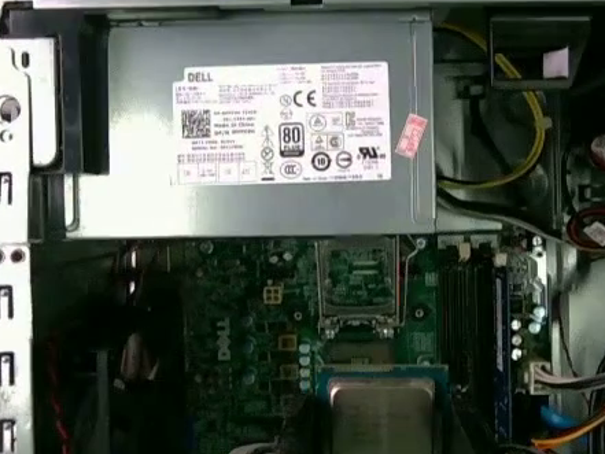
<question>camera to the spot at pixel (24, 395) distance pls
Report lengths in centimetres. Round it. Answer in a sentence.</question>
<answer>Measured from the camera, the spot at pixel (24, 395) is 19 cm away.</answer>
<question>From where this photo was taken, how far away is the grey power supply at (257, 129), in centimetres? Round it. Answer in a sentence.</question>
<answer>The camera is separated from the grey power supply at (257, 129) by 20 cm.</answer>
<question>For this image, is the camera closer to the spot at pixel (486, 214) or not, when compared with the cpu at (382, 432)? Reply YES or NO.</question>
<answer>NO.</answer>
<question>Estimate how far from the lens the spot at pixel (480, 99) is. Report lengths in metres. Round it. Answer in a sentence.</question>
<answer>Looking through the camera, the spot at pixel (480, 99) is about 0.34 m away.</answer>
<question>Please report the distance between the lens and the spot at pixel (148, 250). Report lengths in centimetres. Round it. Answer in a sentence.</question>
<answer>Relative to the camera, the spot at pixel (148, 250) sits at a depth of 31 cm.</answer>
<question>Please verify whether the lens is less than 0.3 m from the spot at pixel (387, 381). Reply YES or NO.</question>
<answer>YES.</answer>
